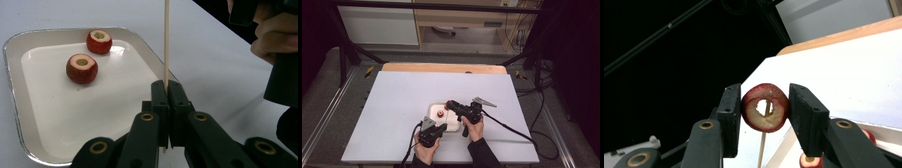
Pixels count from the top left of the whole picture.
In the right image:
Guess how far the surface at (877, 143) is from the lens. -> approximately 0.176 meters
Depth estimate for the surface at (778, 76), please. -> approximately 0.461 meters
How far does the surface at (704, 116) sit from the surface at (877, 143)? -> approximately 1.279 meters
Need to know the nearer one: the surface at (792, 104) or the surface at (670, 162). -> the surface at (670, 162)
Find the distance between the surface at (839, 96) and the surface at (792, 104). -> approximately 0.207 meters
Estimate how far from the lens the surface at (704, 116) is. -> approximately 1.329 meters
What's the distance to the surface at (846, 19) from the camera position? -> approximately 1.412 meters
